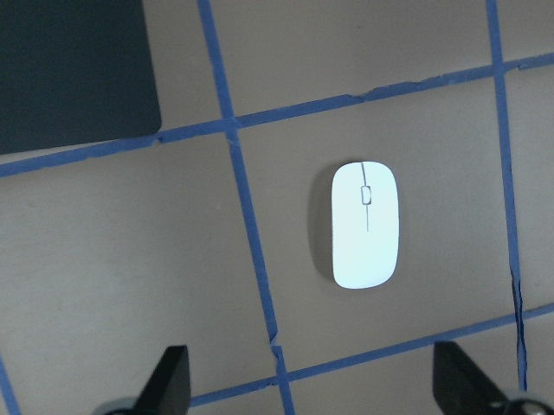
> How much length does the mouse have?
Estimated 0.112 m.
> What's the mouse's width?
Best guess: 0.058 m.
> Depth of the mouse from the viewer?
The camera is 0.336 m from the mouse.
